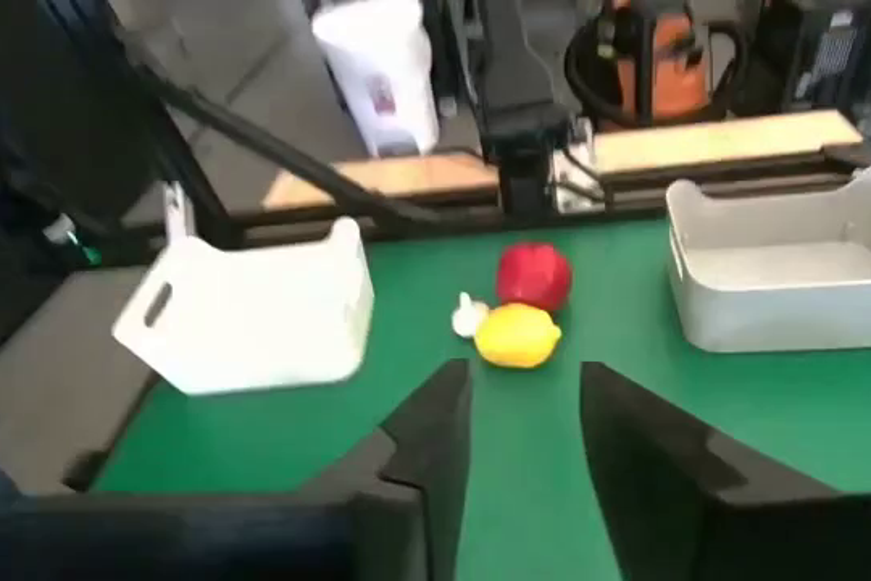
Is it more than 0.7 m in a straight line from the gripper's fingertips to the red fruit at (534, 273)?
Nope.
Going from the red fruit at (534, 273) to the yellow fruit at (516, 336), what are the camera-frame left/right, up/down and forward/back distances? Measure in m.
Left 0.017 m, then down 0.051 m, then back 0.023 m.
